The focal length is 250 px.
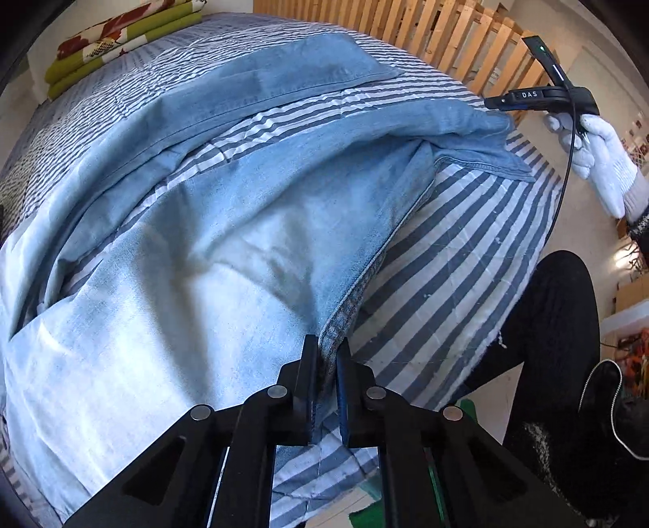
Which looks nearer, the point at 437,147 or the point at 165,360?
the point at 165,360

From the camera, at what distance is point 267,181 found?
0.20 metres

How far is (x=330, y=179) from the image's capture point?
22.3 centimetres

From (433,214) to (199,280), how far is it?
0.742 ft

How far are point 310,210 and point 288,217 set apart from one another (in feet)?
0.07

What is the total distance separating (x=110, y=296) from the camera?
4.86 inches

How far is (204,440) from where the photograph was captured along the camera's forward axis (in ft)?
0.18

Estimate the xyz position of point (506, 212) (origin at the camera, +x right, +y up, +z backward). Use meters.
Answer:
(0.244, 0.084, -0.261)

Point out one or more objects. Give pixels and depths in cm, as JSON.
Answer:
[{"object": "striped bed", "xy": [454, 252], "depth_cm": 22.2}]

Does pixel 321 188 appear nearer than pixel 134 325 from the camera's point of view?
No

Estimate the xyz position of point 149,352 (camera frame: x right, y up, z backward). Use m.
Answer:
(-0.114, -0.050, -0.129)

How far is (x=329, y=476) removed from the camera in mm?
128

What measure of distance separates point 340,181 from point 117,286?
207mm

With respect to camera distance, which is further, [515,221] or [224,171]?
[515,221]

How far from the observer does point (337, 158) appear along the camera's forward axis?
8.79 inches

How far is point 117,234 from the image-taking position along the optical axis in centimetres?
18.5

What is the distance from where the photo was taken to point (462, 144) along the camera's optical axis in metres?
0.28

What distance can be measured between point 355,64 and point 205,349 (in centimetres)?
50.4
